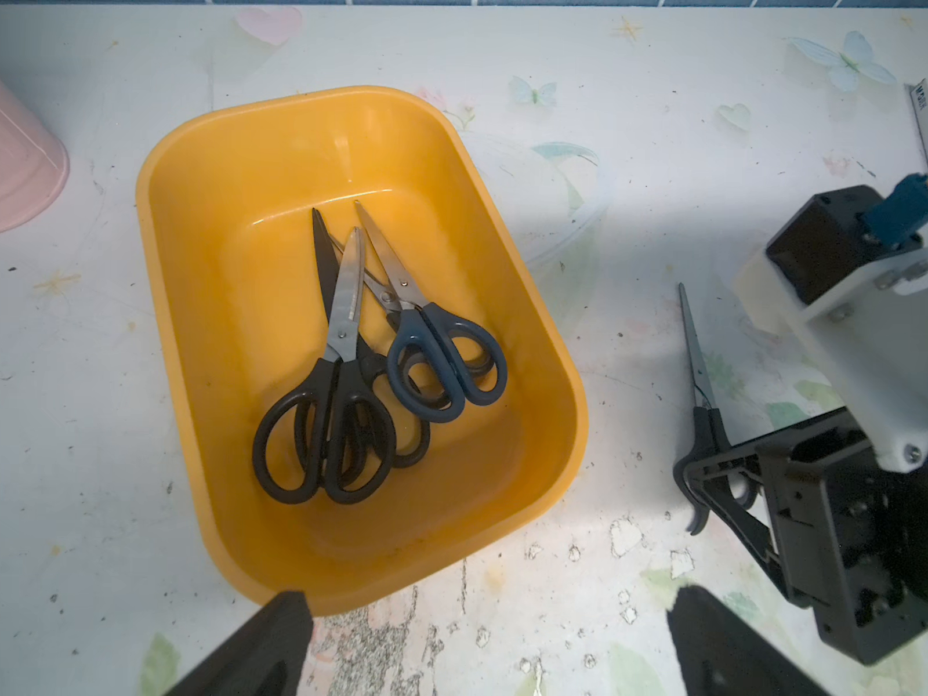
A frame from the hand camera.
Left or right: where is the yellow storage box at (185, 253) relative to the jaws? left
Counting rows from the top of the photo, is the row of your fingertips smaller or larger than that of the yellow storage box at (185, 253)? larger
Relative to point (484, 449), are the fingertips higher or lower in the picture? lower
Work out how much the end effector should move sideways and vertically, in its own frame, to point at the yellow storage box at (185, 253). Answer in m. 0.157 metres to the left, 0.046 metres up
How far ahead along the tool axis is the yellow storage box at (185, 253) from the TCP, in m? approx. 0.140 metres
